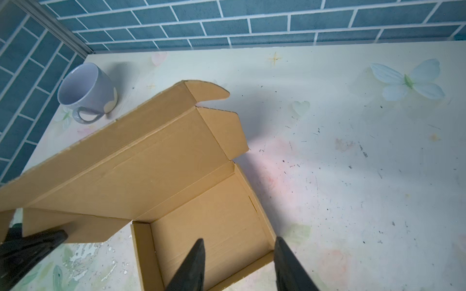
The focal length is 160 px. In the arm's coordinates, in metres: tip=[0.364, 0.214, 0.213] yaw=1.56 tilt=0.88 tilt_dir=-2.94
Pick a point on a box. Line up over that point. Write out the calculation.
Box: pixel (153, 172)
Where the gripper would land: (263, 231)
Error right in the picture ≈ -0.115 m
Error up in the picture ≈ 0.064 m
Picture right, in the arm's axes = (cos(yaw), sin(yaw)) = (cos(1.56), sin(1.56)) = (0.011, 1.000)
Picture up, in the arm's axes = (-sin(yaw), cos(yaw)) = (-1.000, 0.011)
Move = error right × picture right + error up × picture up = -0.115 × (0.011, 1.000) + 0.064 × (-1.000, 0.011) = (-0.065, -0.114) m
Goal = tip + move = (0.364, 0.214) + (-0.065, -0.114) = (0.299, 0.100) m
Length of the move = √((-0.065)² + (-0.114)²) = 0.131 m
Lined up to begin with (within 0.02 m)? 0.131 ≥ 0.02, so no
